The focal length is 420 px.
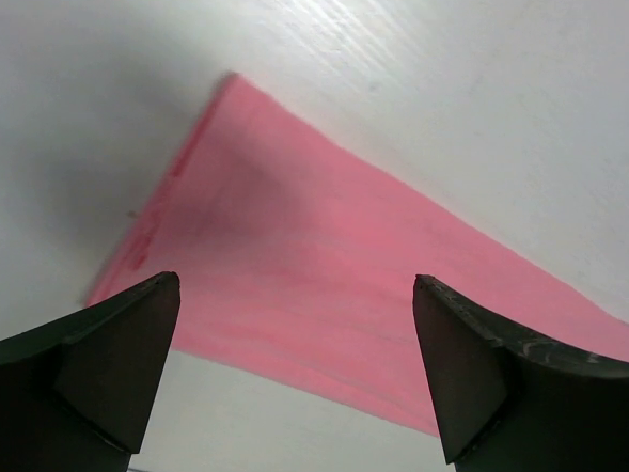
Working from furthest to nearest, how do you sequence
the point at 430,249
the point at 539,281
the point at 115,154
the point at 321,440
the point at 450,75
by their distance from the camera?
the point at 321,440 → the point at 539,281 → the point at 430,249 → the point at 450,75 → the point at 115,154

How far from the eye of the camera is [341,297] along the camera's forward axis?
30.2 cm

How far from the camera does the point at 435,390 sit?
0.399 ft

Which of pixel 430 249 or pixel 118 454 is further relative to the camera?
pixel 430 249

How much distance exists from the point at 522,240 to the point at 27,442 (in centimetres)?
32.3

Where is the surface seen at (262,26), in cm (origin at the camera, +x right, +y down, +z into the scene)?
(-2.6, -10.4, 20.6)

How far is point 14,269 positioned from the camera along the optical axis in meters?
0.237

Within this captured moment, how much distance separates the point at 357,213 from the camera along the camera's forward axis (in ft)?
0.892

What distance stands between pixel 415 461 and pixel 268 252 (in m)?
0.307

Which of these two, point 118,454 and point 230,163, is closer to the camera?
point 118,454

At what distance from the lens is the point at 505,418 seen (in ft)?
0.260

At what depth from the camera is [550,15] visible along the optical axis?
239mm

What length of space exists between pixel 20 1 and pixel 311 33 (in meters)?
0.131

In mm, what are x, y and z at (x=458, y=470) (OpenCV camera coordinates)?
(36, 59, 105)

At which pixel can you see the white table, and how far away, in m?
[488, 94], 0.253 m

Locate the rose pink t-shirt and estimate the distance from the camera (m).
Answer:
[328,253], 0.282 m

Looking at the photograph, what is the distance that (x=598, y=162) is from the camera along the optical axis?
11.74 inches

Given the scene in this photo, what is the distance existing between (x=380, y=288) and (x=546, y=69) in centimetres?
17.6

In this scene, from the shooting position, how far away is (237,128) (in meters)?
0.228
